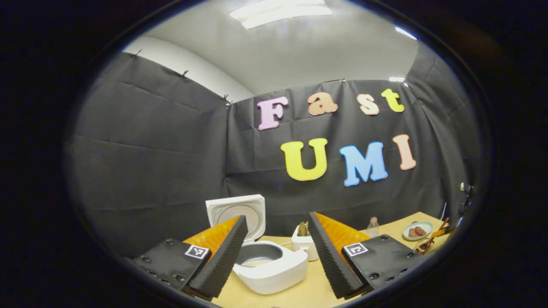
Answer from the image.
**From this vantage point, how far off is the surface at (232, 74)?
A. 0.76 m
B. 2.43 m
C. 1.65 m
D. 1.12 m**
B.

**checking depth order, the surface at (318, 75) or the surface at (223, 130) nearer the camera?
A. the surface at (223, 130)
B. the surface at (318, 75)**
A.

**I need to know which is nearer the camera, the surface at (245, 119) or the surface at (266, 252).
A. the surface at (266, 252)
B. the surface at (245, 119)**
A.

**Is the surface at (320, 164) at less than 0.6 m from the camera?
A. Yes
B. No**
B.

